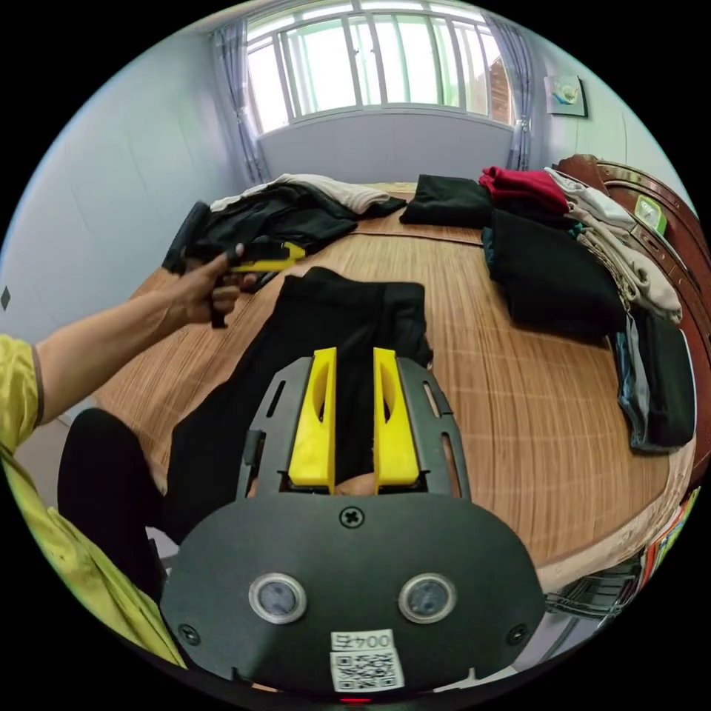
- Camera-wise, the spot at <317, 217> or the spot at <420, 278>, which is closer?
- the spot at <420, 278>
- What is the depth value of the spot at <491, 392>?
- 262 mm
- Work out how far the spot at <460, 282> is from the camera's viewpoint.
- 399 mm
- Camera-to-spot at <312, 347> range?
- 281 mm
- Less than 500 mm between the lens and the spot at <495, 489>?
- yes
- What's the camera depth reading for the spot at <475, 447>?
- 224 mm
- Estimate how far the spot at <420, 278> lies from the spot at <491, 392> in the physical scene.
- 277 mm
